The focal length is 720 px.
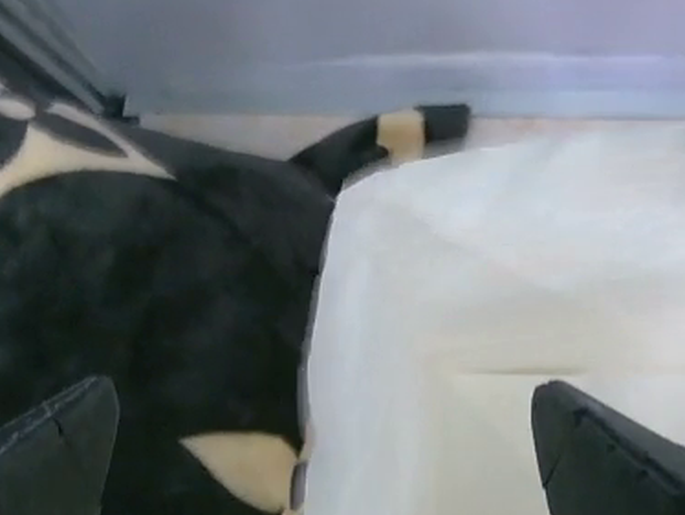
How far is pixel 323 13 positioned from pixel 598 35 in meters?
0.180

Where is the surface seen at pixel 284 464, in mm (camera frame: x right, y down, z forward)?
(-31, 111, 375)

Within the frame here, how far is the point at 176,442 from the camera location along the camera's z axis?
0.329 metres

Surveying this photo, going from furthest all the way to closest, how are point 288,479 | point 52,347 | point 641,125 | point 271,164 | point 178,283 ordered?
point 641,125, point 271,164, point 288,479, point 178,283, point 52,347

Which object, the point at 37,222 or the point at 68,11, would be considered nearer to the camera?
the point at 37,222

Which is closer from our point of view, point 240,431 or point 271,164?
point 240,431

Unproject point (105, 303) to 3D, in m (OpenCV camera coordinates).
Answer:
(-0.111, 0.022, 0.330)

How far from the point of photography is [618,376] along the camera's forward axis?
0.427 meters

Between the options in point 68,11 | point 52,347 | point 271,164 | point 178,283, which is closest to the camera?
point 52,347

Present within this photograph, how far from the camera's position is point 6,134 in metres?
0.348

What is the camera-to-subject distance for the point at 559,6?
45.6 centimetres

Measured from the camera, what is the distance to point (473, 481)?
0.438m

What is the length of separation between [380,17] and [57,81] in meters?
0.250

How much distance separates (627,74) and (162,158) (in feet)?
1.012

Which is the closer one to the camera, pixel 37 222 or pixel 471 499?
pixel 37 222

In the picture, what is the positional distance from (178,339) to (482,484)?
216 mm

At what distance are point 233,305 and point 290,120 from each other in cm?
22.6

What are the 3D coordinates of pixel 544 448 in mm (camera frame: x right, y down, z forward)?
(40, 38, 142)

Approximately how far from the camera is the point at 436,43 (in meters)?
0.508

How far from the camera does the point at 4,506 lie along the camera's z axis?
9.5 cm

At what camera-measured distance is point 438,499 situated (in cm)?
44.0

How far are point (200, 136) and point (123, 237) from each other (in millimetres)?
235

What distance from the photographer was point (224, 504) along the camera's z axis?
0.338m
